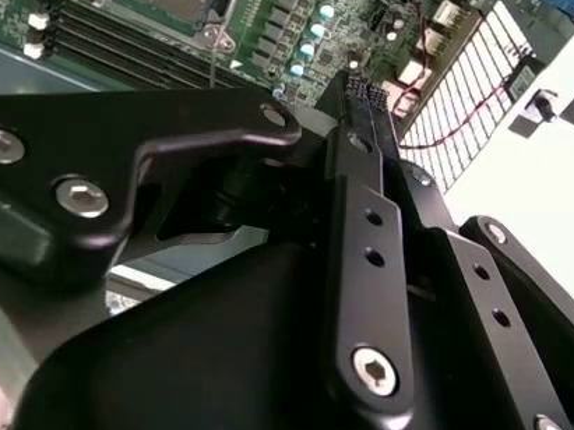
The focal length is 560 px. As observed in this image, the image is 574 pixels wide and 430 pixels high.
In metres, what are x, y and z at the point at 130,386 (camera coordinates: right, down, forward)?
(-0.017, 0.019, 0.062)

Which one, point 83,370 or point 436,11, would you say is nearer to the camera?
point 83,370

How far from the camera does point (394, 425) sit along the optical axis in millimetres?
65

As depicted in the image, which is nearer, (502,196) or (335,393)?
(335,393)

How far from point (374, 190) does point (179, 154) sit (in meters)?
0.041

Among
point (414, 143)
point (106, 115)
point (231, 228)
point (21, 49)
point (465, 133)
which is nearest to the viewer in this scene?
point (106, 115)

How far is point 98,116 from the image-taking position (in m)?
0.091

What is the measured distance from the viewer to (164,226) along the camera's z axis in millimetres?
107

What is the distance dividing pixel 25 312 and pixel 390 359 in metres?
0.047

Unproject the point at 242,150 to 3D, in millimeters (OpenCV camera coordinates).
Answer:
(-9, -13, 109)

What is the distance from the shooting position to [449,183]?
220mm

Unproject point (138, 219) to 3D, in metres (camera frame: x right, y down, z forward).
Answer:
(-0.026, 0.001, 0.098)

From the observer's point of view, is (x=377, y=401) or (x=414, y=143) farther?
(x=414, y=143)

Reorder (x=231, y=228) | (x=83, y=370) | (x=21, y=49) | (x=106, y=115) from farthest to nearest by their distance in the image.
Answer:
(x=21, y=49) > (x=231, y=228) > (x=106, y=115) > (x=83, y=370)

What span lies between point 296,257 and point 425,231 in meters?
0.033

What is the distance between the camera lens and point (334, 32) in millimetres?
332

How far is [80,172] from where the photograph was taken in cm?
7.9

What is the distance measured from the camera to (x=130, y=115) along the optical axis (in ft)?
0.313

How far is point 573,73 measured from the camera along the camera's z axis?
0.596 feet

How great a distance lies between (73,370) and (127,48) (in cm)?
32.2

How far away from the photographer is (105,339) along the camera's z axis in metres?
0.066

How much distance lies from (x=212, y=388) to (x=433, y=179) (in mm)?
89

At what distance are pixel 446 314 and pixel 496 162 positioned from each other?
0.127 metres
